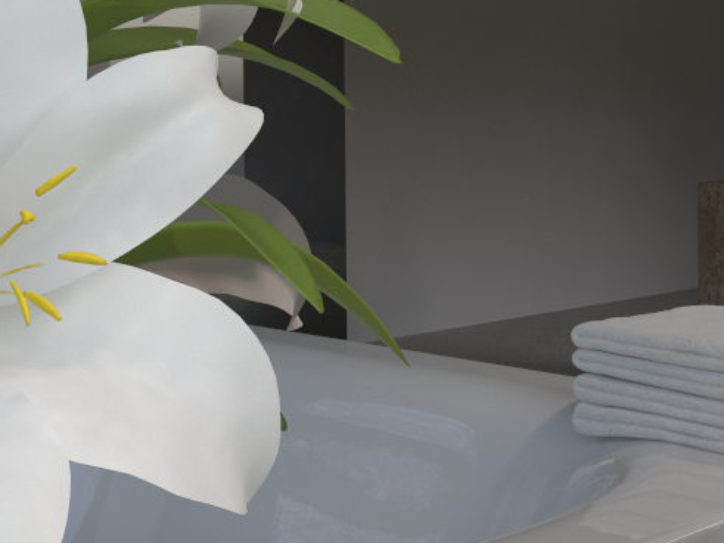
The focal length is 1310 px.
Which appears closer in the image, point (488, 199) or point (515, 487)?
point (515, 487)

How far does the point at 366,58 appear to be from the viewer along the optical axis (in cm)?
536

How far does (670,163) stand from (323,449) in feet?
17.3

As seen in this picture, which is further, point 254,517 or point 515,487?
point 254,517

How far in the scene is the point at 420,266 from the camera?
569 centimetres

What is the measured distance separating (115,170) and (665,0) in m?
6.90

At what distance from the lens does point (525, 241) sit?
6202mm

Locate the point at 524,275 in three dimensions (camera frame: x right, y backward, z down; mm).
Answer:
(754, -6212, 13)

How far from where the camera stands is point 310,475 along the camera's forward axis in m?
2.13

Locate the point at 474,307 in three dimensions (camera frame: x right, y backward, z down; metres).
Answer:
(0.50, -5.97, 0.16)

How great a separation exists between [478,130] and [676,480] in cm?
454

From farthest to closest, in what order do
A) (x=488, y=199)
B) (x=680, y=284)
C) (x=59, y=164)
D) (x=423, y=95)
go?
(x=680, y=284) > (x=488, y=199) > (x=423, y=95) > (x=59, y=164)

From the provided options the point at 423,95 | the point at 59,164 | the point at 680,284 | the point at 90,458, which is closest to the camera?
the point at 90,458

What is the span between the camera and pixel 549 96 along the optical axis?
20.5 feet

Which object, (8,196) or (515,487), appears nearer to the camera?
(8,196)

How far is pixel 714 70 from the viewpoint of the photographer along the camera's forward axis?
731 centimetres

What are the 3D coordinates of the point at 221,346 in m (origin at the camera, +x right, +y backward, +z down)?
(-0.04, -0.38, 0.02)

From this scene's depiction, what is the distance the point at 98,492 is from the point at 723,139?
5673 millimetres

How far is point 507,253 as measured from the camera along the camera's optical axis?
6.11 metres

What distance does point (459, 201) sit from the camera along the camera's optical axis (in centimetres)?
584

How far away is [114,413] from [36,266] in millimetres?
46

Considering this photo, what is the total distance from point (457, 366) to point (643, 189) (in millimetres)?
4972

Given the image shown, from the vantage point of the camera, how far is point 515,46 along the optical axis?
6055 millimetres
